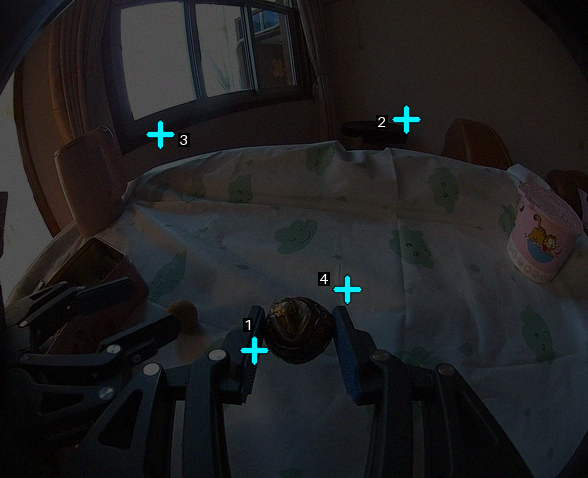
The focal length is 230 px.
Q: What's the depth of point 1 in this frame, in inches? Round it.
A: 4 inches
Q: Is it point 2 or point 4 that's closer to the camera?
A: point 4
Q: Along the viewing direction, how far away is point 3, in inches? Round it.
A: 38 inches
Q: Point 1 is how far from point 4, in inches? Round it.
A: 4 inches
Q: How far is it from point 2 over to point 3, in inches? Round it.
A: 82 inches
